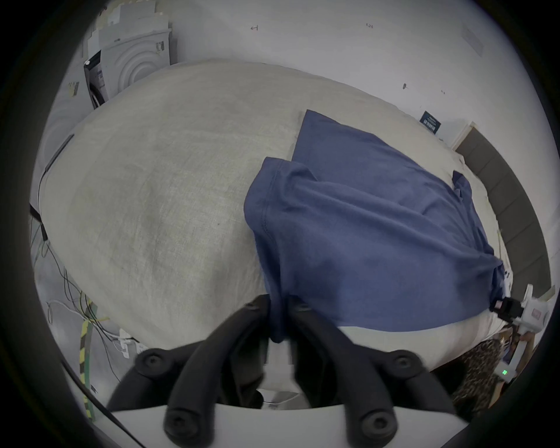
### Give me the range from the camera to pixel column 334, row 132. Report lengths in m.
0.247 m, roughly.

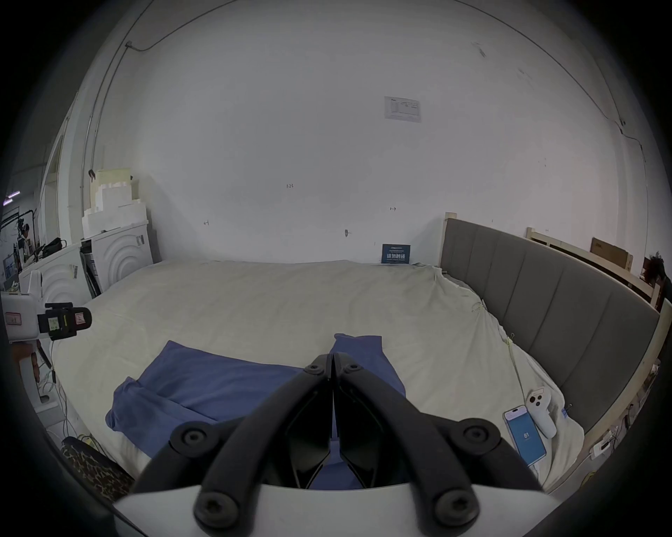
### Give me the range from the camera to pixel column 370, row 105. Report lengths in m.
0.902 m, roughly.

